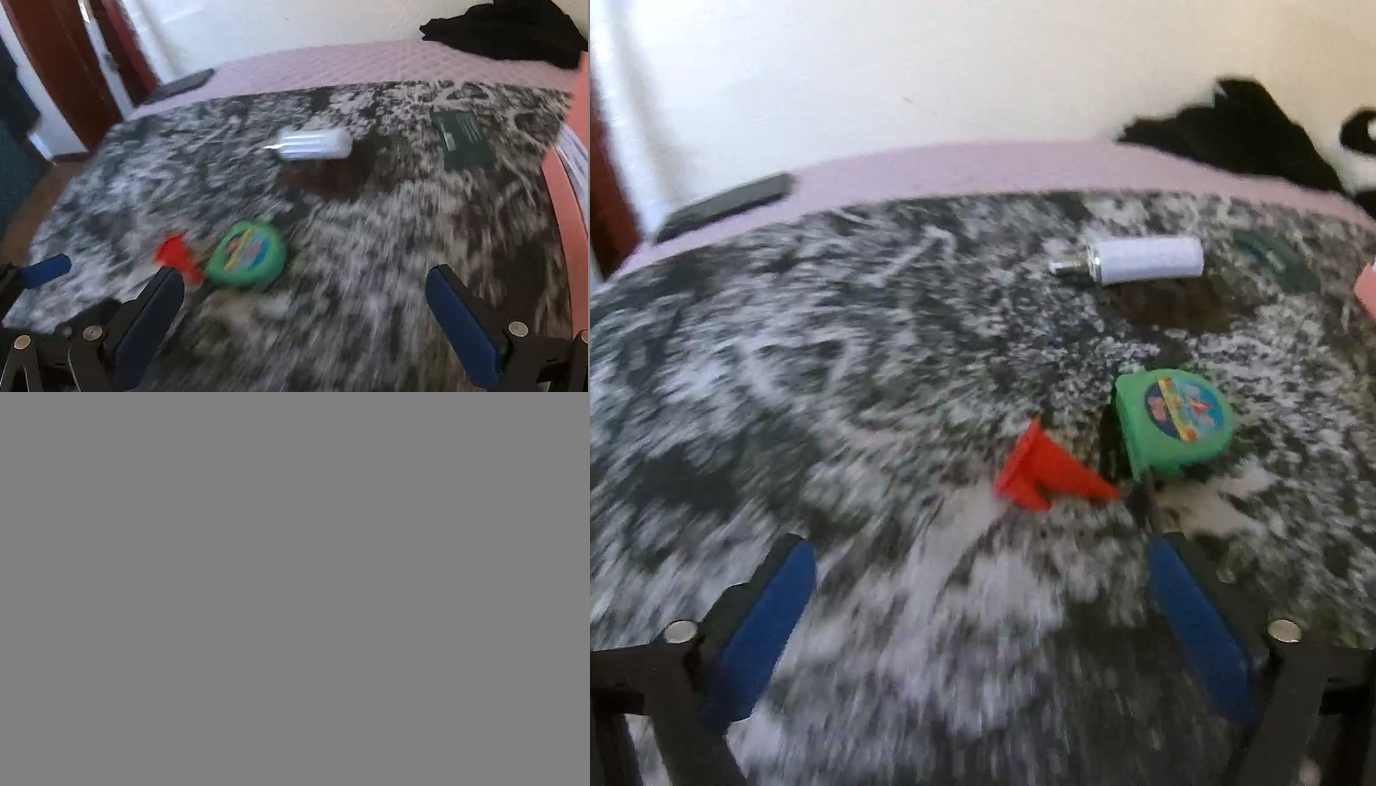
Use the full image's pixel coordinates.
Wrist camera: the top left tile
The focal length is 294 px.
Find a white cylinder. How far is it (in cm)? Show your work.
Position in the image: (312, 144)
Edges: (308, 129), (309, 159)
Apparent size = √((309 - 308)² + (159 - 129)²) = 30 px
True size ≈ 3.0 cm
Depth = focal length · true size / apparent size = 294 · 3.0 / 30 = 29.4 cm
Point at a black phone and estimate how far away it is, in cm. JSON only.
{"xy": [182, 82], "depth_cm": 58.5}
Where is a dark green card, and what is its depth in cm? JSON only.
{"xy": [462, 138], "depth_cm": 27.3}
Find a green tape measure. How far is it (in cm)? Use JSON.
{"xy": [247, 255], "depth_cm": 22.7}
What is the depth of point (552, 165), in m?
0.199
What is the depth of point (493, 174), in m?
0.236
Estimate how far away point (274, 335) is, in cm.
19.2
